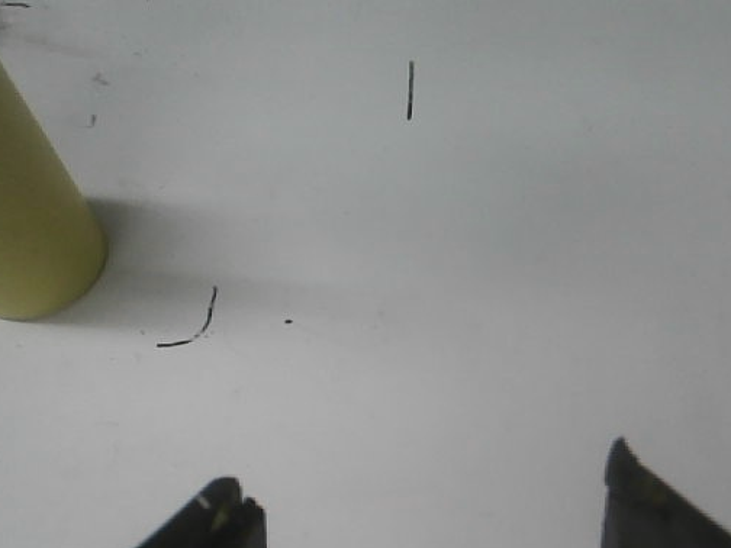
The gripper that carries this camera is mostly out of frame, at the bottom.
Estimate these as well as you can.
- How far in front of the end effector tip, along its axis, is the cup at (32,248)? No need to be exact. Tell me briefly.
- 0.17 m more.
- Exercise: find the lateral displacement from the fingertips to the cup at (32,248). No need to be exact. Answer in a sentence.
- My estimate is 0.15 m to the left.
